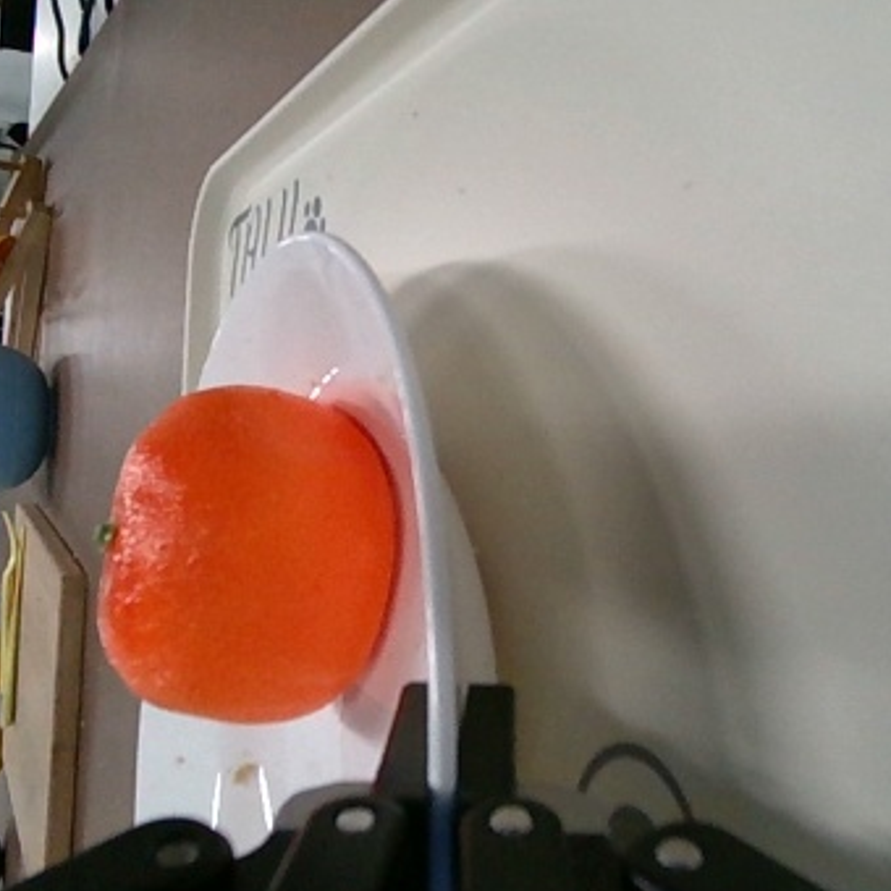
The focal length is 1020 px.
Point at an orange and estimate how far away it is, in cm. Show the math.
Location: (247, 583)
Endpoints: (223, 719), (278, 391)
Apparent size = sqrt((278 - 223)^2 + (719 - 391)^2) = 333 px
Physical size: about 6.5 cm
Distance = focal length * physical size / apparent size = 1020 * 6.5 / 333 = 19.9 cm
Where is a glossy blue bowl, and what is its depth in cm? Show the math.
Location: (9, 386)
Endpoints: (9, 489), (13, 350)
Apparent size = sqrt((13 - 9)^2 + (489 - 350)^2) = 139 px
Physical size: about 11.7 cm
Distance = focal length * physical size / apparent size = 1020 * 11.7 / 139 = 85.9 cm
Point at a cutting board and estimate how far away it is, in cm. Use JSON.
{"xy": [43, 604], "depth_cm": 72.8}
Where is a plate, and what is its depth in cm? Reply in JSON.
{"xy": [305, 328], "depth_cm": 24.4}
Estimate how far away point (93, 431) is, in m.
0.666
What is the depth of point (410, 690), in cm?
15.3
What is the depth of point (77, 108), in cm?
82.6
